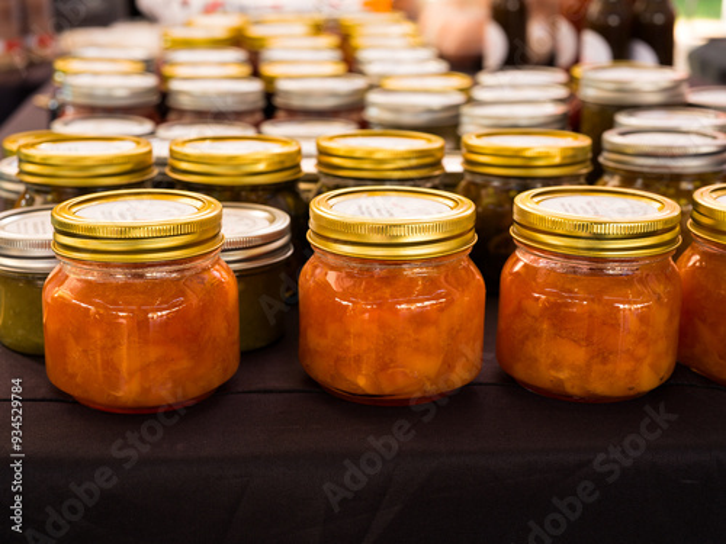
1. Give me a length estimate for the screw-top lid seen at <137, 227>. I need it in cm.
7.2cm.
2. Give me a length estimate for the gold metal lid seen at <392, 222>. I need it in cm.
7.3cm.
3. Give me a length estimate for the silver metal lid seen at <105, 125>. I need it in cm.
7.0cm.
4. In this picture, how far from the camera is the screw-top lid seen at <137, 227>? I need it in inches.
22.4in.
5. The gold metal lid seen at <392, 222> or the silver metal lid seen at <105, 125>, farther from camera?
The silver metal lid.
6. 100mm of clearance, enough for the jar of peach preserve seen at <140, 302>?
Yes.
